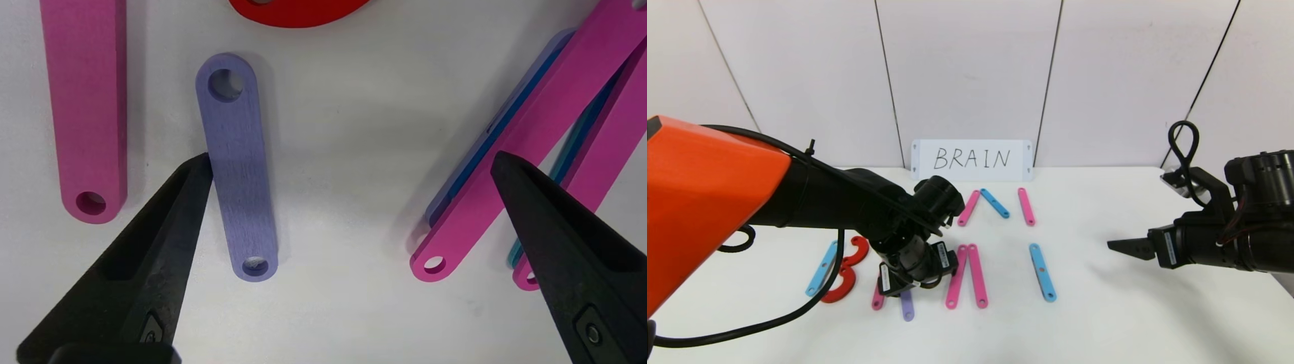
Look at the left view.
| the spot at pixel [97, 304] distance from the pink bar located at [85, 100] (inches) | 2.5 |
| the pink bar located at [85, 100] depth from viewpoint (inches) | 4.1 |
| the spot at pixel [476, 66] camera depth (inches) | 4.8 |
| nearest to cam (the spot at pixel [97, 304]|the short purple bar located at [238, 165]) | spot at pixel [97, 304] |
